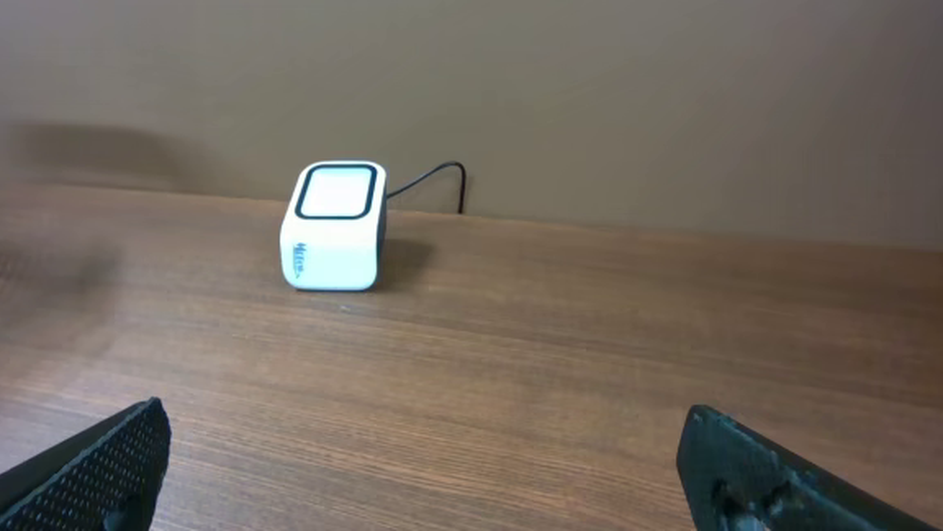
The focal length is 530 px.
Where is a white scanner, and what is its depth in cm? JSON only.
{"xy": [333, 233], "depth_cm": 47.7}
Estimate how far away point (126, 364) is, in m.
0.41
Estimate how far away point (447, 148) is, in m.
0.62
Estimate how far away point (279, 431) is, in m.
0.34
